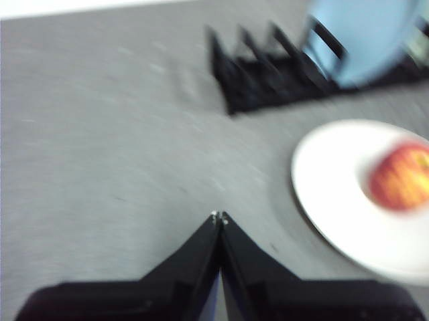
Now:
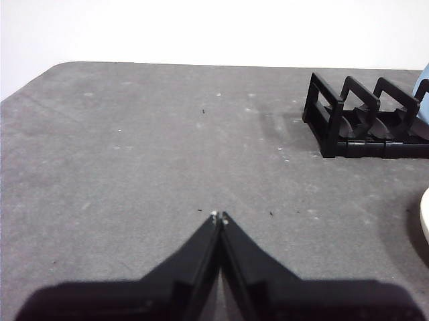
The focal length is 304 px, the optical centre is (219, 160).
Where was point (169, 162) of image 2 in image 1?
[85, 155]
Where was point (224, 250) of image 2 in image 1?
on the gripper
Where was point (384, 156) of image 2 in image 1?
[279, 105]
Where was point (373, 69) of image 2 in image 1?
out of view
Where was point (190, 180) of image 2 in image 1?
[108, 172]
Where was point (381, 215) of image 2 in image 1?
[270, 170]
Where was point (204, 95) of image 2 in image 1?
[107, 56]
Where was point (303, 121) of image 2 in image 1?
[210, 74]
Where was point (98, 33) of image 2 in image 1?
out of view
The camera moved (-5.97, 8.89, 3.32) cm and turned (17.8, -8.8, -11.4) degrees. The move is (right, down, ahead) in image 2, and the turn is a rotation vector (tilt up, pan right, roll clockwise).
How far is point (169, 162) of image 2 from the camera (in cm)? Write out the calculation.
Same point in image 1: (85, 155)
Lens distortion: small
With the camera's turn undone = (85, 155) rotated by (-17.8, 8.8, 11.4) degrees = (129, 227)
Shift in y = 227 - 162 = 65 px
Pixels from centre = 227 - 160 = 67 px
Depth = (focal length × move down - pixels from centre × move ahead) / shift = (304 × 8.89 - 67 × 3.32) / 65 = (2702.56 - 222.44) / 65 = 2480.12 / 65 = 38.2 cm
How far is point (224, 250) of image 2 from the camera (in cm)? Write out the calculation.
Same point in image 1: it moves with the camera, so can't triangulate
Estimated depth ≈ 10.6 cm
